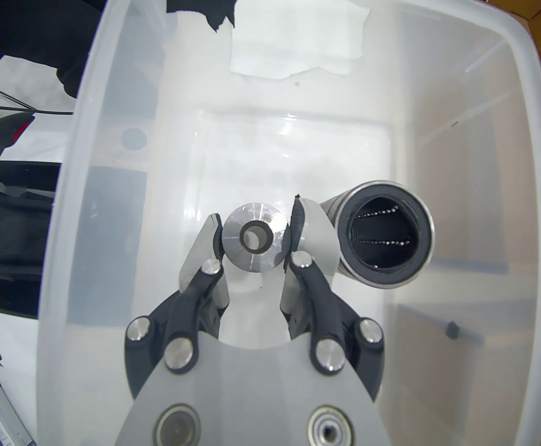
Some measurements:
depth of the spot at pixel 74,72: 33 centimetres
the linear bearing at 385,241 z-depth: 12 centimetres
the small silver metal bushing at 236,248 z-depth: 11 centimetres
the spot at pixel 397,104 distance to camera: 15 centimetres
the spot at pixel 329,131 observed depth: 17 centimetres
